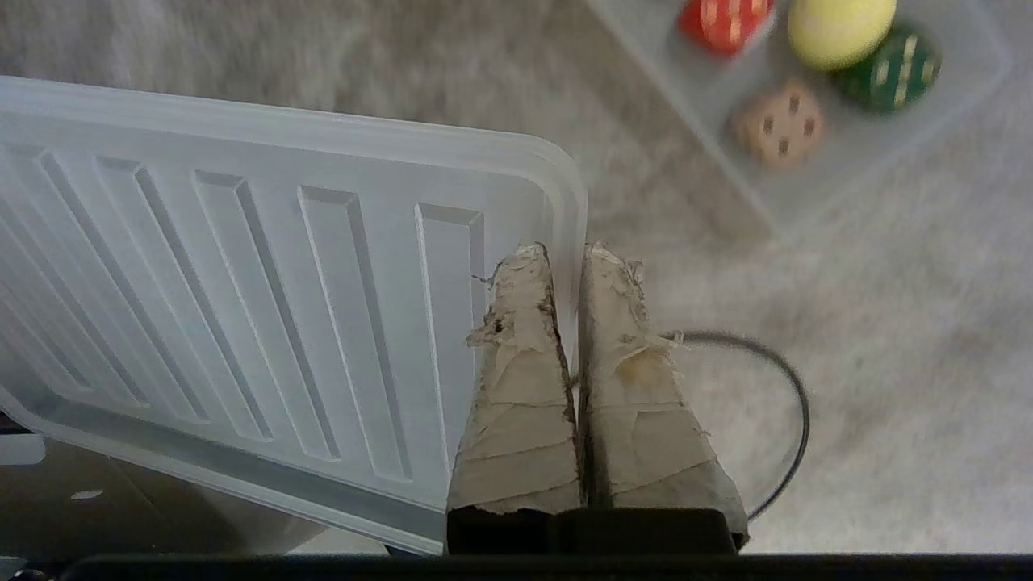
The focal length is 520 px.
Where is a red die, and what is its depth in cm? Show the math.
Position in the image: (733, 27)
Opposite edges: (679, 27), (761, 27)
Size in the image = 761 - 679 = 82 px
Physical size ≈ 5.6 cm
Distance from the camera = focal length · physical size / size in the image = 520 · 5.6 / 82 = 35.5 cm
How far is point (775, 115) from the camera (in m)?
0.364
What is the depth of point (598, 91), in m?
0.409
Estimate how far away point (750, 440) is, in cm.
53.5
